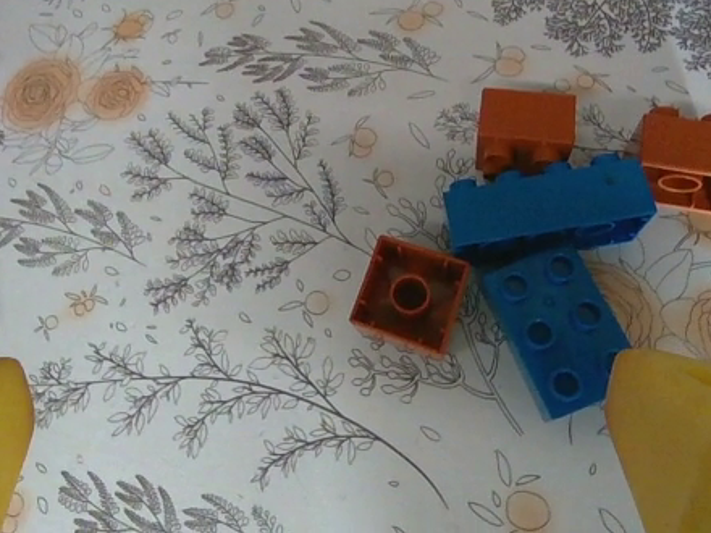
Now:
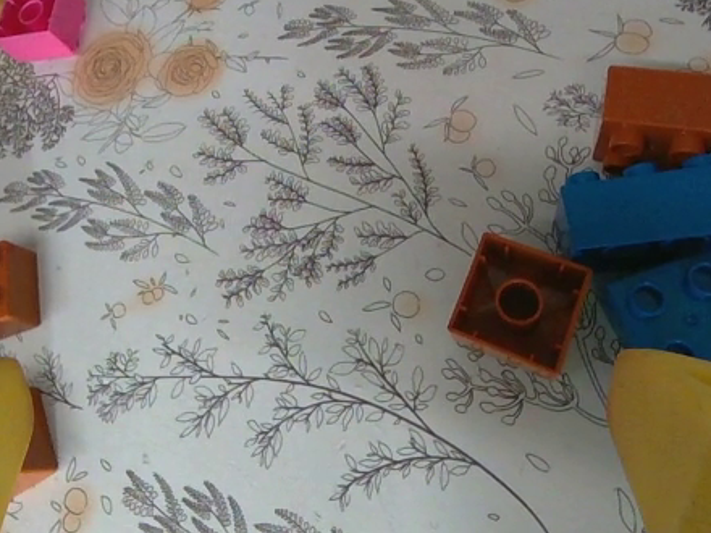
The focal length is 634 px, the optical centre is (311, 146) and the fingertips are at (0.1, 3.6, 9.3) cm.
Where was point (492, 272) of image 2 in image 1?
[392, 270]
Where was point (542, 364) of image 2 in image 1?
[430, 347]
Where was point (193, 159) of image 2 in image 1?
[120, 178]
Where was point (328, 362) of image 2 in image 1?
[248, 358]
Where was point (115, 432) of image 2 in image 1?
[50, 436]
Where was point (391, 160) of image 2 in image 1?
[303, 174]
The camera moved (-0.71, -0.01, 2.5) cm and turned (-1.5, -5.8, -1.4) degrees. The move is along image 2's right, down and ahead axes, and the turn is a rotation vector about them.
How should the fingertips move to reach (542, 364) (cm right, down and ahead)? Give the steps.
In image 1: (430, 347)
Lens distortion: small
Corrected for the turn = (430, 347) rotated by (1.5, 5.8, 1.4) degrees = (492, 337)
Parallax in x = 492 - 542 = -50 px
Pixels from centre = 492 - 311 = 181 px
Depth = (focal length * move right - pixels from centre * move ahead) / parallax = (634 * (-0.71) - 181 * 2.5) / (-50) = (-450.14 - 452.5) / (-50) = -902.64 / (-50) = 18.1 cm
Right of the camera = (x - centre x) * depth / focal length = (542 - 311) * 18.1 / 634 = 6.6 cm
Down from the camera = (y - centre y) * depth / focal length = (364 - 146) * 18.1 / 634 = 6.2 cm
Offset = (right, down, depth) - fingertips = (6.6, 6.2, 18.1) - (0.1, 3.6, 9.3) = (6.5, 2.6, 8.8) cm
Between the fingers? no
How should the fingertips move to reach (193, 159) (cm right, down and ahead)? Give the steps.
In image 1: (120, 178)
Lens distortion: small
Corrected for the turn = (120, 178) rotated by (1.5, 5.8, 1.4) degrees = (188, 157)
Parallax in x = 188 - 193 = -5 px, too small to triangulate
Depth by eye ≈ 25.7 cm
Right of the camera = (x - centre x) * depth / focal length = (193 - 311) * 25.7 / 634 = -4.8 cm
Down from the camera = (y - centre y) * depth / focal length = (159 - 146) * 25.7 / 634 = 0.5 cm
Offset = (right, down, depth) - fingertips = (-4.8, 0.5, 25.7) - (0.1, 3.6, 9.3) = (-4.9, -3.1, 16.4) cm
Between the fingers? no
